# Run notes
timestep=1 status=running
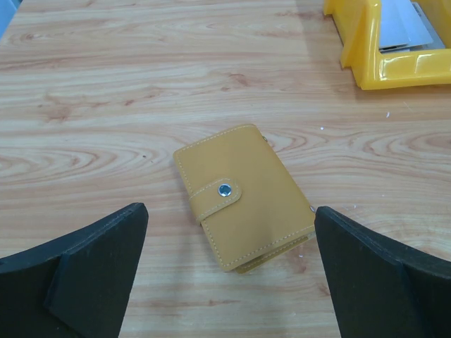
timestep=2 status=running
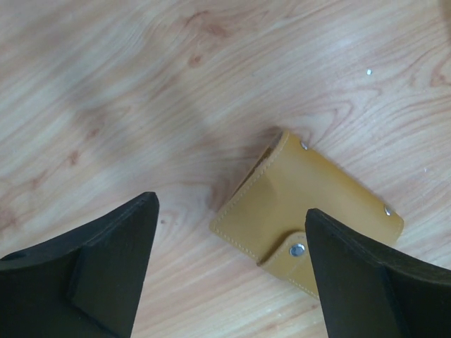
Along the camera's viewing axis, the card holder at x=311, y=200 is 18.2 cm out.
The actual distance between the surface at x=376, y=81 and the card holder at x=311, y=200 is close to 8.1 cm.
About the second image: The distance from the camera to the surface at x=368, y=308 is 8.3 cm.
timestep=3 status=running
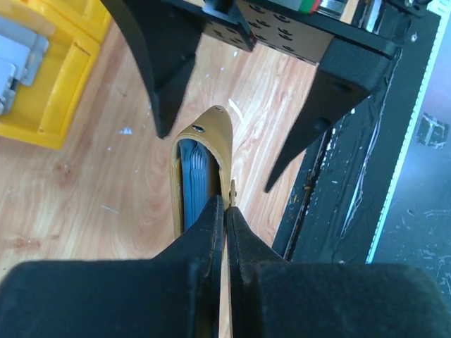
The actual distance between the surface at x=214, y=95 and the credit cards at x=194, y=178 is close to 25.6 cm.
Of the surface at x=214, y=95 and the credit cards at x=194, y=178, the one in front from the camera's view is the credit cards at x=194, y=178.
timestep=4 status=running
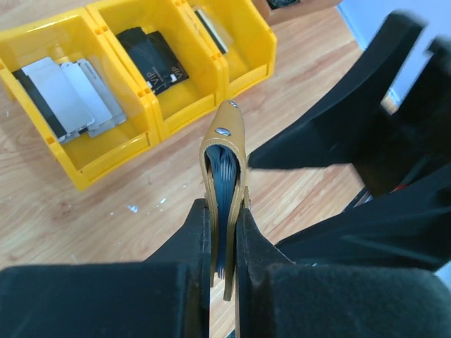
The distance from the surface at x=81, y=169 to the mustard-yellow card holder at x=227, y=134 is 28.6 cm.
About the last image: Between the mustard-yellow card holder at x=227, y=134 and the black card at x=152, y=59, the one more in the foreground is the mustard-yellow card holder.
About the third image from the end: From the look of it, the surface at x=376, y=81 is 18.0 cm from the camera.
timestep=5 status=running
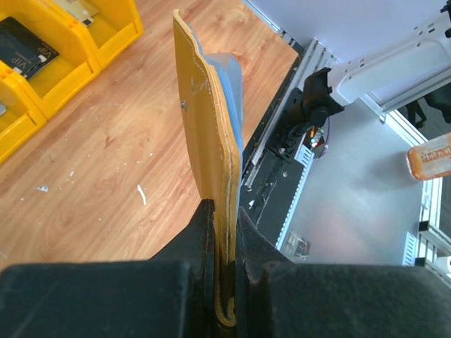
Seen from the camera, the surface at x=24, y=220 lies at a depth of 40.2 cm.
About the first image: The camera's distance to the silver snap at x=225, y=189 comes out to 21.9 cm.
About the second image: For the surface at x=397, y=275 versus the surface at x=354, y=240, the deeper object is the surface at x=354, y=240.
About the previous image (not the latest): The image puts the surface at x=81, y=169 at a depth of 35.2 cm.
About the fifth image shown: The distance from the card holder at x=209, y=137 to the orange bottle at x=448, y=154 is 86.4 cm.
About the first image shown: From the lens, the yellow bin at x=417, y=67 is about 25.7 cm away.
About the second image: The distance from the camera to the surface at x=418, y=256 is 22.1 cm.
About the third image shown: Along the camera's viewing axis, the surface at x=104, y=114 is 35.1 cm out.
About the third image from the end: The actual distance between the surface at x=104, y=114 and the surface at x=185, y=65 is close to 18.4 cm.
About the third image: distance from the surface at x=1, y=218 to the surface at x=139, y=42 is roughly 28.7 cm
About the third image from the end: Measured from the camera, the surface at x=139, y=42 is 15.8 cm away.
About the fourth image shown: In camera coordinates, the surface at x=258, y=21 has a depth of 47.7 cm.
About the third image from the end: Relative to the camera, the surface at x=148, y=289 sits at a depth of 3.2 cm.
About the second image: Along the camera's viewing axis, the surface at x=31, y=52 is 16.9 cm out.
